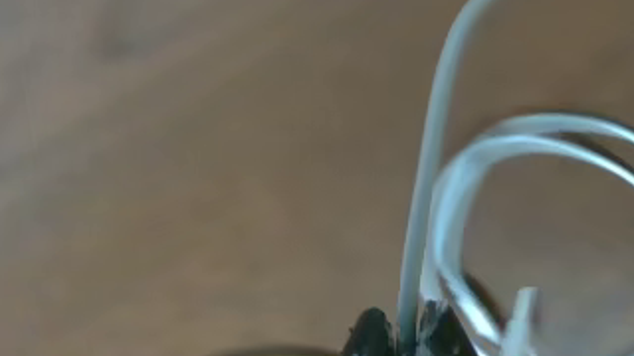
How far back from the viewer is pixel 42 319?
0.393m

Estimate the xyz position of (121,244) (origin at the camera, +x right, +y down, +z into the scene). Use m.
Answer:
(-0.102, 0.035, 0.360)

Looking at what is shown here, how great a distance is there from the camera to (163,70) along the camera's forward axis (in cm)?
34.0

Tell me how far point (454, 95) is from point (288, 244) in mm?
105

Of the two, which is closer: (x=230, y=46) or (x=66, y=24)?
(x=230, y=46)

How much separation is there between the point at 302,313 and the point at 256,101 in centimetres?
10.2

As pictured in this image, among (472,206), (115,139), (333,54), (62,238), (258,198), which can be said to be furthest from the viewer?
(62,238)

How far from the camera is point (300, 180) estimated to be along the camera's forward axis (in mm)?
301

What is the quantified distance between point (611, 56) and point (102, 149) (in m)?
0.265

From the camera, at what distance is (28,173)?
39.5cm

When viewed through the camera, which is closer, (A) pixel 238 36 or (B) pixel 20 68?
(A) pixel 238 36

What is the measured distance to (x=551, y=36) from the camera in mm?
239

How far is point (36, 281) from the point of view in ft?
1.296

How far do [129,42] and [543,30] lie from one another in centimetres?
21.8

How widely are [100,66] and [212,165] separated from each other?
0.308ft

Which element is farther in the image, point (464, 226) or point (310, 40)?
point (310, 40)

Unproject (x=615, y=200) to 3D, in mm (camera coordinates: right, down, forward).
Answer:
(112, 9, 231)

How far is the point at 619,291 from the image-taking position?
232mm

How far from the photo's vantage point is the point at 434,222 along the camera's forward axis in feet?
0.880

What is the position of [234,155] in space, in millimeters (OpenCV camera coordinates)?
(-39, -12, 320)

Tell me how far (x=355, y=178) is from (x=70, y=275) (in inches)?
7.41

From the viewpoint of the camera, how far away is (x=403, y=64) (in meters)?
0.272

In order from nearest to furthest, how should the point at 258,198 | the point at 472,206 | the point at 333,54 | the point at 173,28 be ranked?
the point at 472,206 < the point at 333,54 < the point at 258,198 < the point at 173,28
